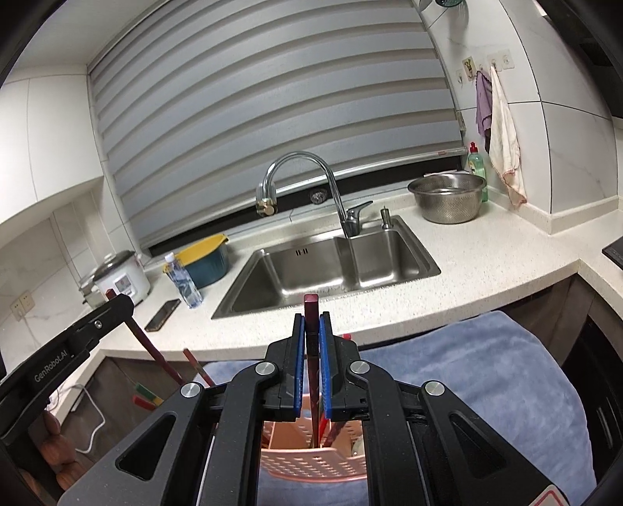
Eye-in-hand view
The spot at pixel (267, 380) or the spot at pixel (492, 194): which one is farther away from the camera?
I'd go with the spot at pixel (492, 194).

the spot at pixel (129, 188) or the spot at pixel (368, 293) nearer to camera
Looks like the spot at pixel (368, 293).

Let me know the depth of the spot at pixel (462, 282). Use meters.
Its depth is about 0.419 m.

